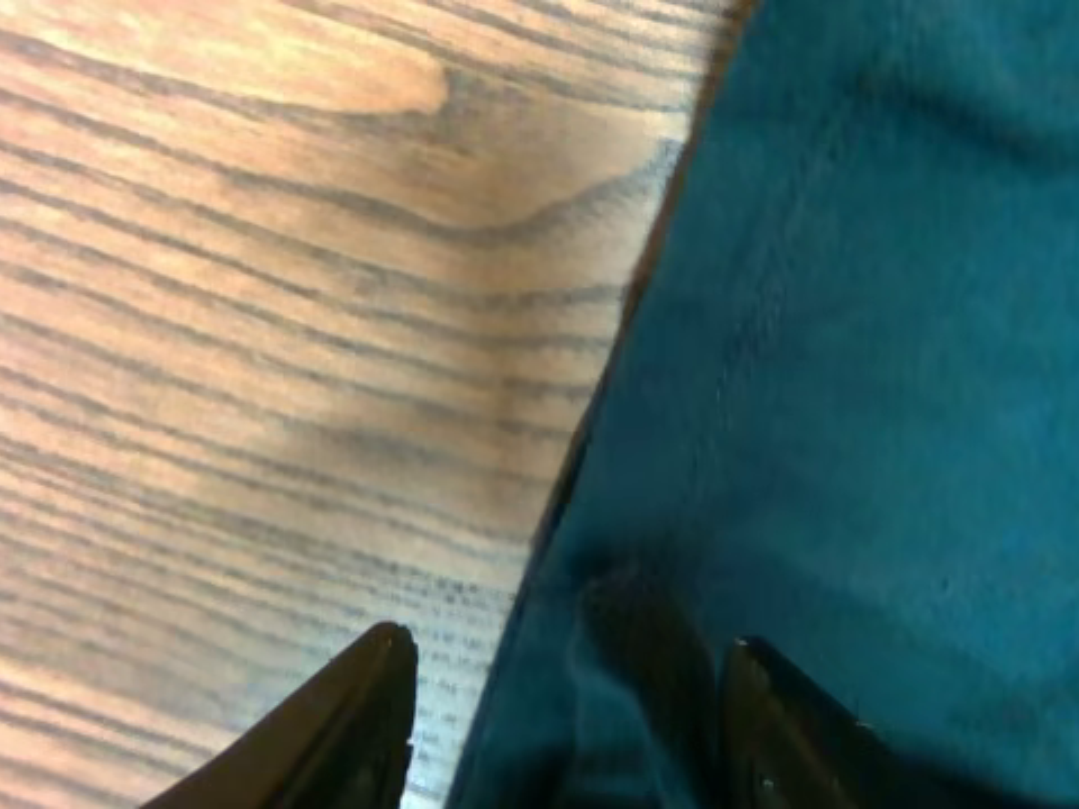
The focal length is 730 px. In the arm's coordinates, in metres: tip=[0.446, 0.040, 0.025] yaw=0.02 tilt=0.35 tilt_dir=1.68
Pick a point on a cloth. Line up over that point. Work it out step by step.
Cloth: pixel (934, 473)
Where the gripper would land: (573, 583)
Offset right in the picture ≈ 0.059 m
Offset up in the picture ≈ 0.020 m
Picture right, in the arm's axes = (cos(yaw), sin(yaw)) = (cos(0.02), sin(0.02)) = (1.000, 0.020)
Picture up, in the arm's axes = (-sin(yaw), cos(yaw)) = (-0.020, 1.000)
Move = offset right · picture right + offset up · picture up = 0.059 · (1.000, 0.020) + 0.020 · (-0.020, 1.000) = (0.059, 0.021) m
Goal = tip + move = (0.446, 0.040) + (0.059, 0.021) = (0.505, 0.061) m
Length of the move = √(0.059² + 0.021²) = 0.063 m
Lined up to begin with (within 0.02 m)? 0.063 ≥ 0.02, so no
